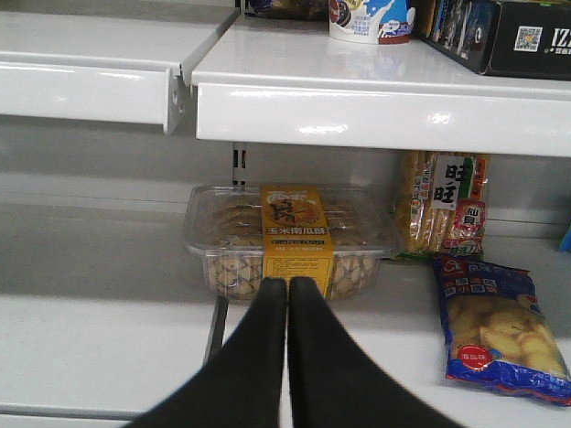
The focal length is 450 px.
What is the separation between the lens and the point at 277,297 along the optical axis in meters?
0.10

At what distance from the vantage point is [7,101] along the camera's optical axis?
0.814 feet

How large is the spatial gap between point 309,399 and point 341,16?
333mm

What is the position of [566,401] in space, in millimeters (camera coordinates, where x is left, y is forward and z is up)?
(-247, 404, -165)

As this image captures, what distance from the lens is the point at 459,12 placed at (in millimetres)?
290

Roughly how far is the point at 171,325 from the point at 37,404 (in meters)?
0.14

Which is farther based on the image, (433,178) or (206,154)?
(206,154)

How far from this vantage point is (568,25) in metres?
0.24

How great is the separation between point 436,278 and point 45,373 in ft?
1.43

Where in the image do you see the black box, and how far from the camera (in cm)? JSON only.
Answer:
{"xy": [507, 31], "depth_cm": 24.3}

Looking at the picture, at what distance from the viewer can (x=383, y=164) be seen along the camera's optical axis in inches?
25.45

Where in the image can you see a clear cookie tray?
[289, 238]

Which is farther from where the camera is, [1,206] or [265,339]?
[1,206]

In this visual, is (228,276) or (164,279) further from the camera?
(164,279)

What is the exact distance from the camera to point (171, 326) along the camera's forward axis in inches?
19.27

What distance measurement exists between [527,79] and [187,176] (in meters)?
0.50

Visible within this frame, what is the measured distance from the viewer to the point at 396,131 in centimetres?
23.1

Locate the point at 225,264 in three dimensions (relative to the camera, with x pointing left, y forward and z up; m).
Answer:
(0.064, 0.484, -0.054)

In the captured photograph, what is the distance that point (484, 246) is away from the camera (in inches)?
25.89

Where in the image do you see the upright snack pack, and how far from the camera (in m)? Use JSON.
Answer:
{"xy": [443, 205], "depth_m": 0.586}
